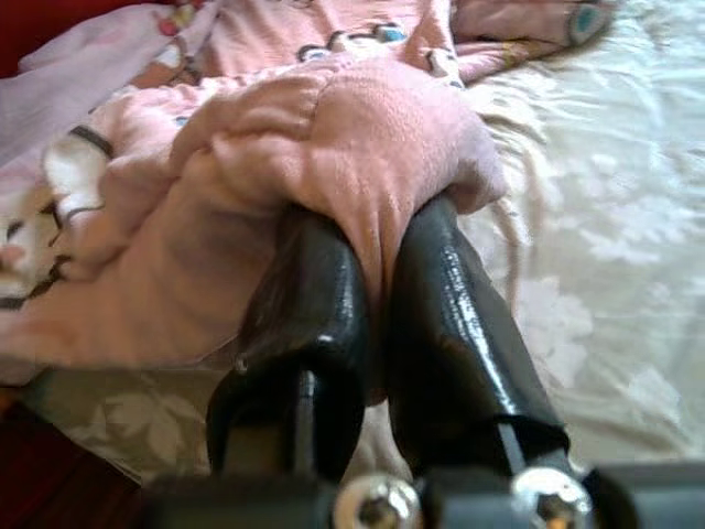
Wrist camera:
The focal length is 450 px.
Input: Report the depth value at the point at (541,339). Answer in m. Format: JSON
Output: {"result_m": 0.362}
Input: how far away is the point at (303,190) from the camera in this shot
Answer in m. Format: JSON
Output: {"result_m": 0.069}
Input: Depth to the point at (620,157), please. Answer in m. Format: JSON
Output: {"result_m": 0.501}
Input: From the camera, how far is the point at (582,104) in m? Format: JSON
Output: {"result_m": 0.557}
